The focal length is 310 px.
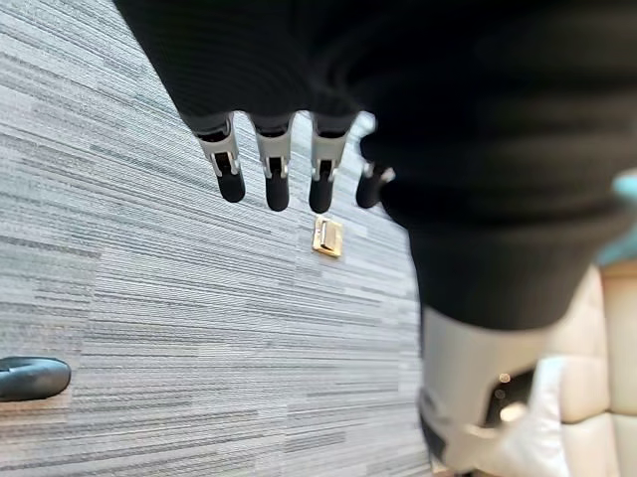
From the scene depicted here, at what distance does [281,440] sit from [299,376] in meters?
0.143

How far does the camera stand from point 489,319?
5.7cm

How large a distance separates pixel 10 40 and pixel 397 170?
2.470ft

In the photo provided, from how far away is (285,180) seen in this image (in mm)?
178

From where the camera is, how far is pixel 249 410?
678 mm

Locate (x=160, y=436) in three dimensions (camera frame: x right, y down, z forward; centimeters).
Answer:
(-29.7, 32.6, 56.4)

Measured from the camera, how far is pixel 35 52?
0.508m

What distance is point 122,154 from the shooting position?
570 mm

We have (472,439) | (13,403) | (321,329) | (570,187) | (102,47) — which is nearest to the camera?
(570,187)

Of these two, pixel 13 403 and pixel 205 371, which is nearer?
pixel 13 403

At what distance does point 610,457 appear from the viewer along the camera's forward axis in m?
1.024

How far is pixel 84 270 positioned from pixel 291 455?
0.586m

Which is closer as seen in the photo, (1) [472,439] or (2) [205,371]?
(1) [472,439]

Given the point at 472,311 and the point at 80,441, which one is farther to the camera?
the point at 80,441

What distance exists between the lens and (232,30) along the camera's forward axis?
6.5 centimetres

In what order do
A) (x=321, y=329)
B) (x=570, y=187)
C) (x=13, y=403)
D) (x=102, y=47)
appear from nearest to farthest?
(x=570, y=187), (x=13, y=403), (x=102, y=47), (x=321, y=329)

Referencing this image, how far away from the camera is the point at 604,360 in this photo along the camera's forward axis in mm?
1057

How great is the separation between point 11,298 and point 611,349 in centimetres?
198.7

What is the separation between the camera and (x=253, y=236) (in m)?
0.725

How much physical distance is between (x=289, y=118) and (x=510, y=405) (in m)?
0.118

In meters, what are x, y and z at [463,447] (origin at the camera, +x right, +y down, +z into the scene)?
(0.035, 0.049, 0.079)

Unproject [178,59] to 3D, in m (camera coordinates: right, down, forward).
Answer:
(-0.036, -0.048, 0.076)

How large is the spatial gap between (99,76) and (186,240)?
12.90 inches
